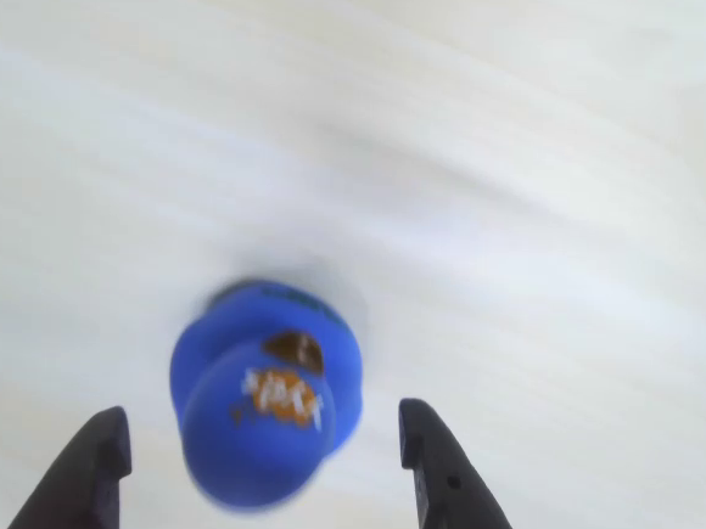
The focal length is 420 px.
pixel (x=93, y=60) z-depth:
13.5 cm
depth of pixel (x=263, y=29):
13.9 cm
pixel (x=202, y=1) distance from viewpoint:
13.6 cm
